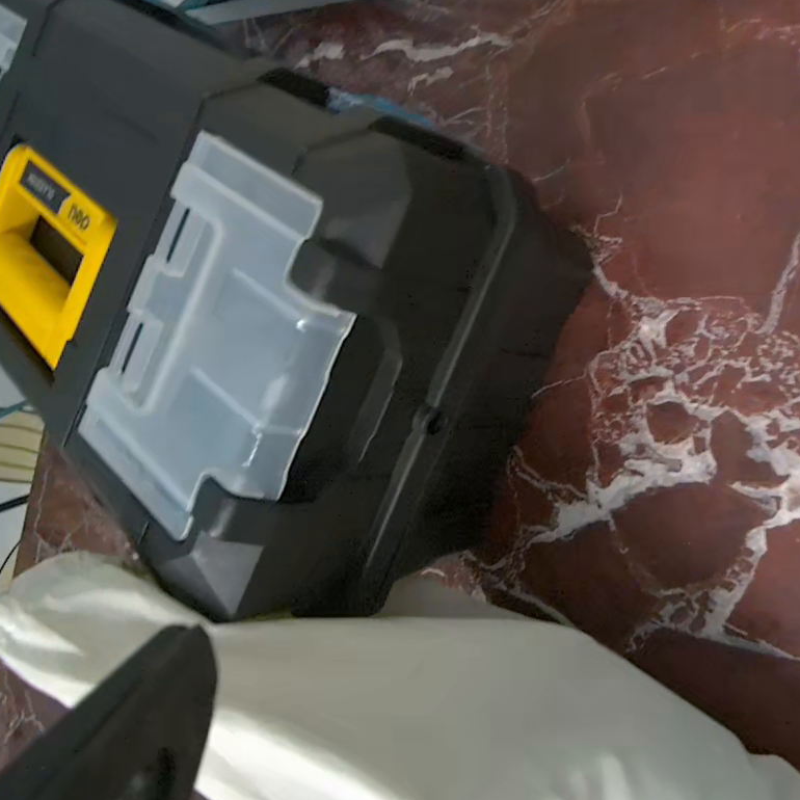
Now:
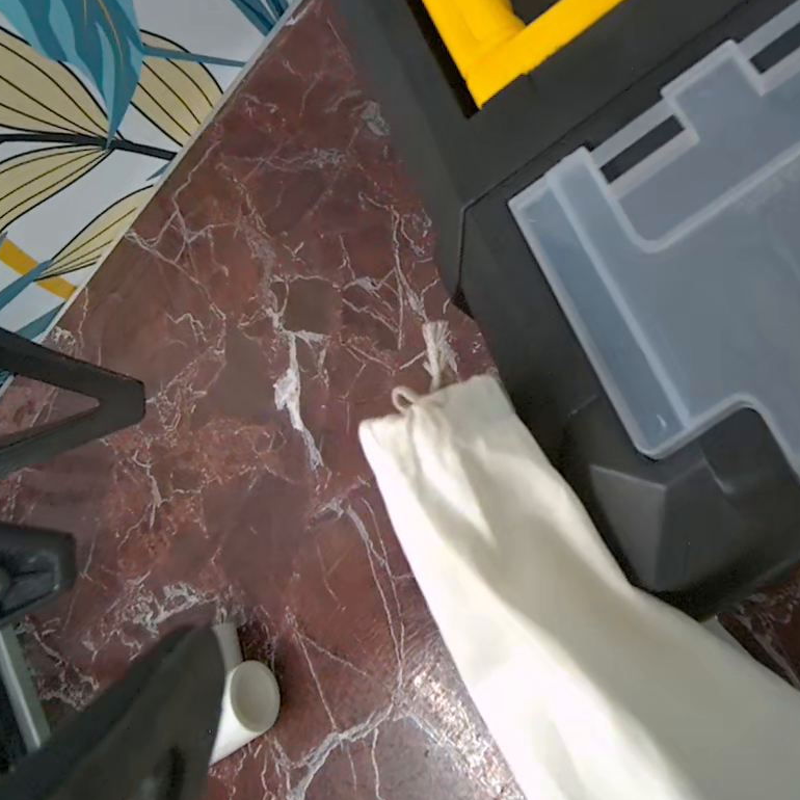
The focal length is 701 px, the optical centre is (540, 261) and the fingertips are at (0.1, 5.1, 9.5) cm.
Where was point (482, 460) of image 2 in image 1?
[54, 608]
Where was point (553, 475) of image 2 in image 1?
[138, 588]
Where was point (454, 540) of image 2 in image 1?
[53, 667]
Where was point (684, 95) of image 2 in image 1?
[139, 302]
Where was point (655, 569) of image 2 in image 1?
[232, 605]
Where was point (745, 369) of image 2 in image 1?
[203, 454]
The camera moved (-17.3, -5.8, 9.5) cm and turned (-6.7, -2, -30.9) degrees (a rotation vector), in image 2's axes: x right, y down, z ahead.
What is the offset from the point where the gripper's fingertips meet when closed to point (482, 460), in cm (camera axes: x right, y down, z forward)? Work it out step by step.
Match in image 1: (54, 608)
Lens distortion: small
With the camera's turn undone = (54, 608) rotated by (6.7, 2, 30.9) degrees = (19, 236)
Shift in x = 19 - 482 = -463 px
Pixels from centre = 19 - 540 = -521 px
Depth = (focal length · move right - pixels from centre · move ahead) / shift = (701 · (-17.3) - (-521) · 9.5) / (-463) = (-12127.3 - (-4949.5)) / (-463) = -7177.8 / (-463) = 15.5 cm
Right of the camera ≈ -1.3 cm
Down from the camera ≈ 4.1 cm
From the fingertips = (right, down, depth) - fingertips = (-1.3, 4.1, 15.5) - (0.1, 5.1, 9.5) = (-1.4, -1.0, 6.0) cm
If I closed now, would that point be between the fingertips? no
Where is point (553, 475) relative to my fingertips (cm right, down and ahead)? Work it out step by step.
Match in image 1: (138, 588)
Lens distortion: small
With the camera's turn undone = (138, 588) rotated by (6.7, 2, 30.9) degrees = (95, 261)
Shift in x = 95 - 553 = -458 px
Pixels from centre = 95 - 540 = -445 px
Depth = (focal length · move right - pixels from centre · move ahead) / shift = (701 · (-17.3) - (-445) · 9.5) / (-458) = (-12127.3 - (-4227.5)) / (-458) = -7899.8 / (-458) = 17.2 cm
Right of the camera ≈ 0.3 cm
Down from the camera ≈ 4.9 cm
From the fingertips = (right, down, depth) - fingertips = (0.3, 4.9, 17.2) - (0.1, 5.1, 9.5) = (0.2, -0.2, 7.7) cm
If I closed now, would that point be between the fingertips? no
